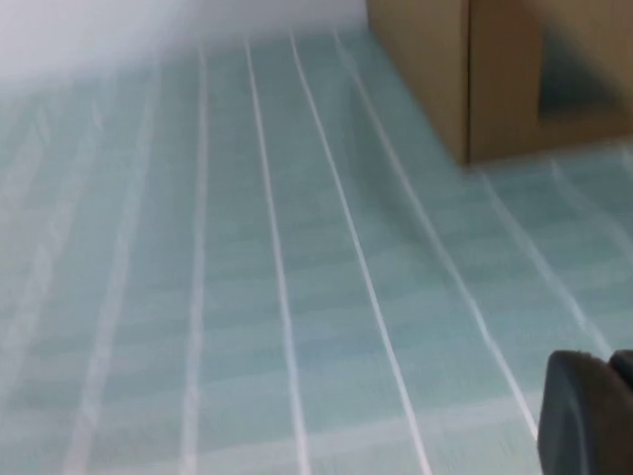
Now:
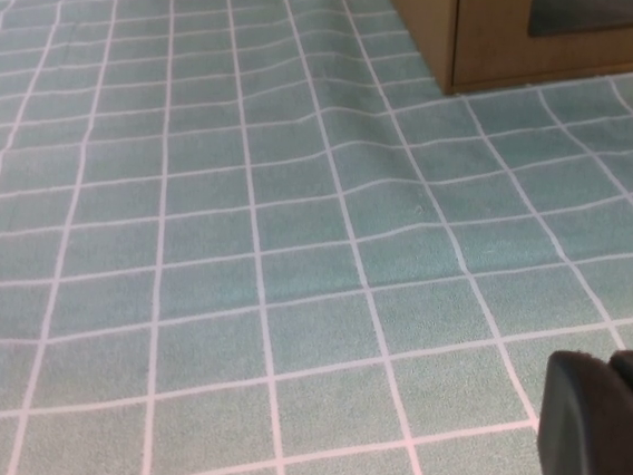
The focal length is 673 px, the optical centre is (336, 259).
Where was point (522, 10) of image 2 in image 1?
[528, 85]
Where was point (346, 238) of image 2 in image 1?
[367, 296]
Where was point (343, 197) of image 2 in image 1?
[364, 260]
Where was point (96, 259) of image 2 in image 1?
[135, 326]
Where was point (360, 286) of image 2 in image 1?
[381, 344]
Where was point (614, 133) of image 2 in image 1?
[624, 194]
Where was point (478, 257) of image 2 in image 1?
[493, 315]
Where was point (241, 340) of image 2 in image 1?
[268, 398]
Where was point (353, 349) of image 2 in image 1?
[375, 404]
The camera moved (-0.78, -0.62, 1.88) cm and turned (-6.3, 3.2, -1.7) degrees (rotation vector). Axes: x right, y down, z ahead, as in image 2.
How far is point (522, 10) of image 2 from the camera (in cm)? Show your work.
In image 1: (528, 85)
Lens distortion: small
With the camera's turn undone = (528, 85) rotated by (6.3, -3.2, 1.7) degrees = (500, 12)
Shift in x = 500 - 522 = -22 px
Pixels from centre = 500 - 336 = 164 px
Depth = (focal length * move right - pixels from centre * move ahead) / shift = (673 * (-0.78) - 164 * 1.88) / (-22) = (-524.94 - 308.32) / (-22) = -833.26 / (-22) = 37.9 cm
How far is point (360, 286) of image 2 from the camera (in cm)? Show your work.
In image 1: (381, 344)
Lens distortion: small
With the camera's turn undone = (381, 344) rotated by (6.3, -3.2, 1.7) degrees = (342, 270)
Shift in x = 342 - 360 = -18 px
Pixels from centre = 342 - 336 = 6 px
Depth = (focal length * move right - pixels from centre * move ahead) / shift = (673 * (-0.78) - 6 * 1.88) / (-18) = (-524.94 - 11.28) / (-18) = -536.22 / (-18) = 29.8 cm
